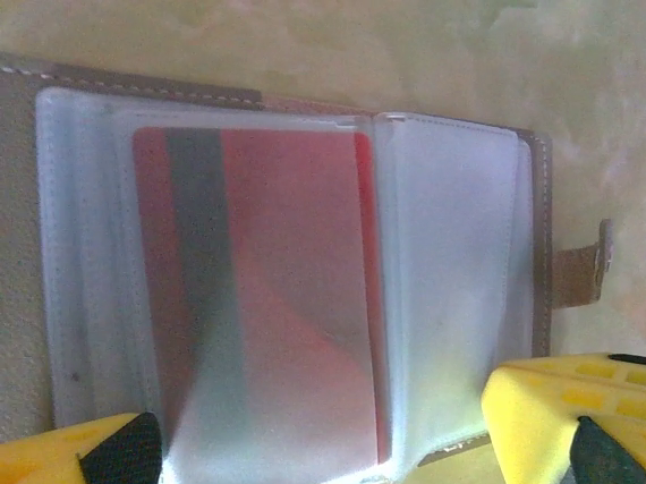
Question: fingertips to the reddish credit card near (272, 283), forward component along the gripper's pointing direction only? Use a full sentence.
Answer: In the pointing direction, the distance still to close between the jaws and the reddish credit card near (272, 283) is 20 mm.

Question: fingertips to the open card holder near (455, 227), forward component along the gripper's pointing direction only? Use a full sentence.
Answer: In the pointing direction, the distance still to close between the jaws and the open card holder near (455, 227) is 50 mm.

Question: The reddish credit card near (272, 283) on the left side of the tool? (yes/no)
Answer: Yes.

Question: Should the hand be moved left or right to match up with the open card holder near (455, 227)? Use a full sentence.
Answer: To bring the tool in line with the open card holder near (455, 227), nudge it right.

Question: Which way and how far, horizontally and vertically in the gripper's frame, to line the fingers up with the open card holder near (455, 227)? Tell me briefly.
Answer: Shift 25 mm right and 21 mm up.

